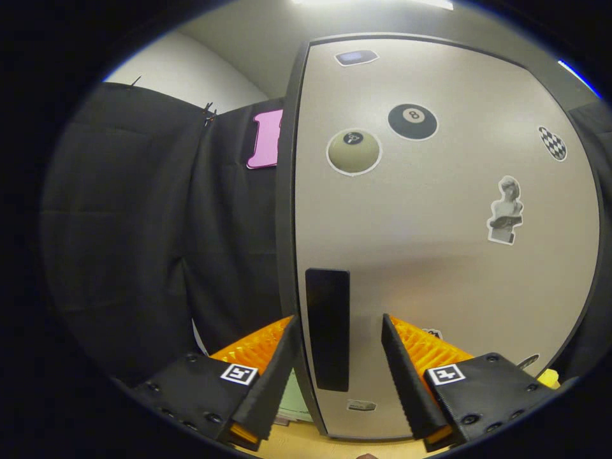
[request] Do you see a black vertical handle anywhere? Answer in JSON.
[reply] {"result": true}
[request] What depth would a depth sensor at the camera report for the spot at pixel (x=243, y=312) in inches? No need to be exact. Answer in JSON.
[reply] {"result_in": 29}
